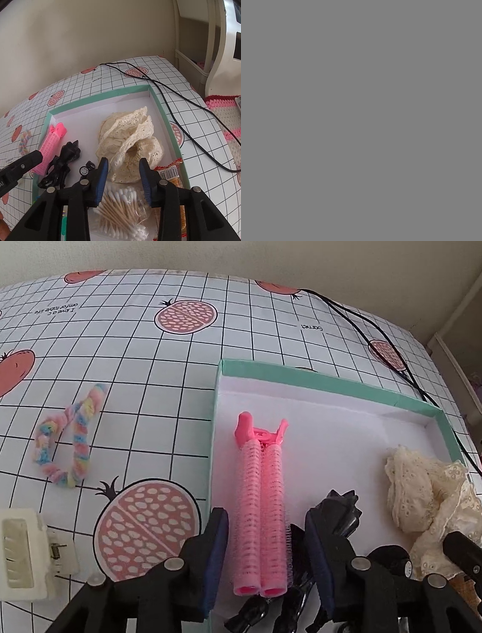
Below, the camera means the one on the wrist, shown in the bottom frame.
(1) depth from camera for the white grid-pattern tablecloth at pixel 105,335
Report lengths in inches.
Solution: 8.4 inches.
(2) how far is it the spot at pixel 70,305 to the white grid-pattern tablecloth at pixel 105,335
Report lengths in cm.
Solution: 9.9 centimetres.
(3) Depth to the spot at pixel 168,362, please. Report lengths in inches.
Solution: 8.2 inches.
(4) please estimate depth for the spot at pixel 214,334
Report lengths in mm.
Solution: 239 millimetres.
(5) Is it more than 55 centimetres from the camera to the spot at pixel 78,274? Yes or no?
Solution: No.
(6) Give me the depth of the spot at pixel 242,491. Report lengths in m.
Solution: 0.122 metres.
